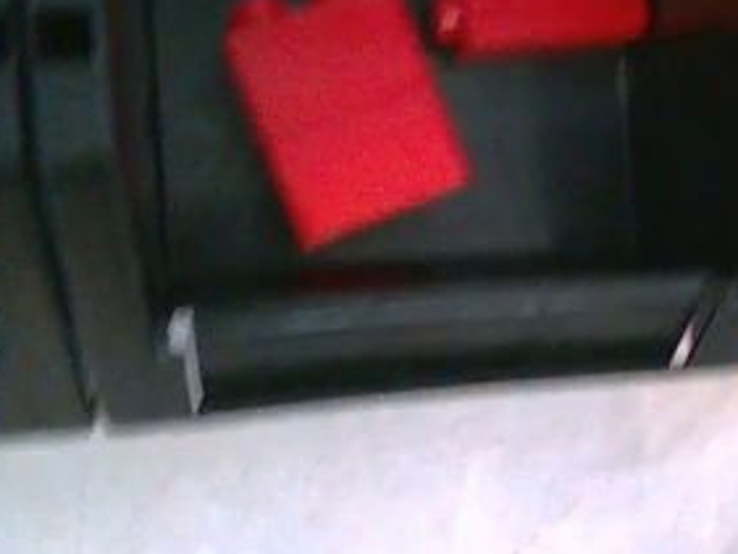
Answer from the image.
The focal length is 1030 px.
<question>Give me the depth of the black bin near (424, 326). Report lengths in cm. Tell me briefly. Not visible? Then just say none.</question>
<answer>17.8 cm, roughly.</answer>
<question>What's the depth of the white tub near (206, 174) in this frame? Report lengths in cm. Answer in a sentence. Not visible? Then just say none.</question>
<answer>none</answer>
